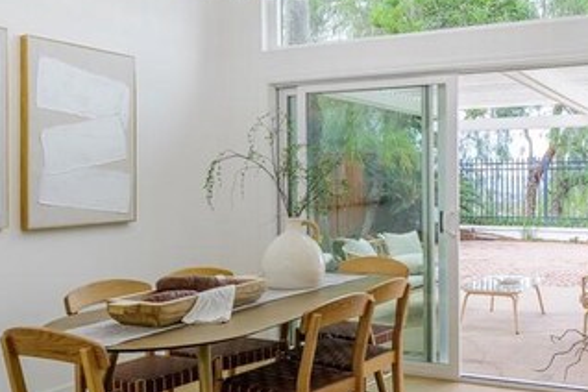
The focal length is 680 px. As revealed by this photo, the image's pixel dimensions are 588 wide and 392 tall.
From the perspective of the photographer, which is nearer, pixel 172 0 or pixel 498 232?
pixel 172 0

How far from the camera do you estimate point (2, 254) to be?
367 centimetres

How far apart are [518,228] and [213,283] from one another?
8338 mm

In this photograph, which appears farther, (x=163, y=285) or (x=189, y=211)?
(x=189, y=211)

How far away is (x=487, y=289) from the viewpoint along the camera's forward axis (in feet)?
19.8

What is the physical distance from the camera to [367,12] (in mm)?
4646

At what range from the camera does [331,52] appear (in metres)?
4.69

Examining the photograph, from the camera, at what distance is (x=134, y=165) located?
173 inches

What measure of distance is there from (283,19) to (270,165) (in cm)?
108

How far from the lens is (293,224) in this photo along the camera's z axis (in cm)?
341

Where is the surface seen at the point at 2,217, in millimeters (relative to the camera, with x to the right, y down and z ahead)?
(-1444, 105, 3624)

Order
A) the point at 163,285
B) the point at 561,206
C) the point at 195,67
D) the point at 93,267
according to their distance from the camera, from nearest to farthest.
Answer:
the point at 163,285 → the point at 93,267 → the point at 195,67 → the point at 561,206

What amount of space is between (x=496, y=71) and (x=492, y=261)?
603 cm

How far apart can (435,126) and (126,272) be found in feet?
7.11

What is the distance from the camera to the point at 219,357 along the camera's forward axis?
2.98 m

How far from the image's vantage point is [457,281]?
14.4 feet

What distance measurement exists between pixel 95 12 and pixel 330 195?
1.90 metres

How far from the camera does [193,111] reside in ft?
16.1

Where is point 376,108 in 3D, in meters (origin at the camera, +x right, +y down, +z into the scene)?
(0.57, -0.60, 4.60)

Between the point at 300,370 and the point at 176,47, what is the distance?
2.84m

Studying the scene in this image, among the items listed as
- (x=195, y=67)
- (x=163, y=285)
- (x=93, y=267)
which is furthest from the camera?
(x=195, y=67)

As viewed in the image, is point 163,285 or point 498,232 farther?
point 498,232

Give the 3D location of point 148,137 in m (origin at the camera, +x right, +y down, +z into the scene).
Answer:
(-0.92, -0.38, 4.54)
